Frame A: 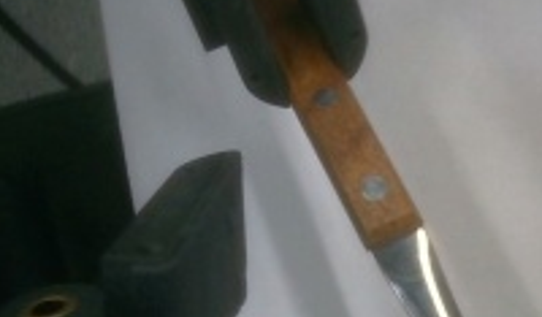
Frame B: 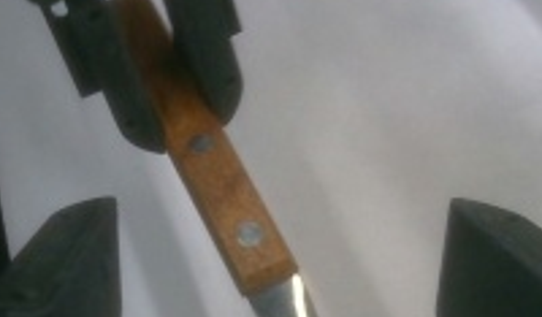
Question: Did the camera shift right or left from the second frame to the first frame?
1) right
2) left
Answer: 2)

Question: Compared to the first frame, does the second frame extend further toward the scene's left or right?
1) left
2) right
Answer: 2)

